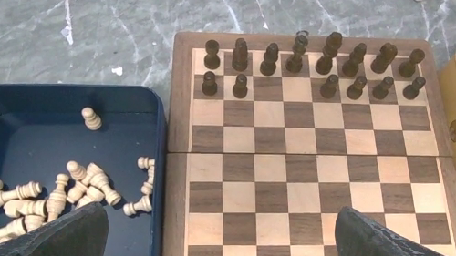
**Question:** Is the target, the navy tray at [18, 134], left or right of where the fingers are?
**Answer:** Left

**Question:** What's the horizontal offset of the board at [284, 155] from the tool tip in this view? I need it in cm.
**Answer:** 5.1 centimeters right

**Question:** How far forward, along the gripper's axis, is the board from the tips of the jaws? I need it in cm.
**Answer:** Roughly 17.1 centimeters

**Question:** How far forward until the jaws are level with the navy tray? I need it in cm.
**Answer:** Roughly 19.6 centimeters

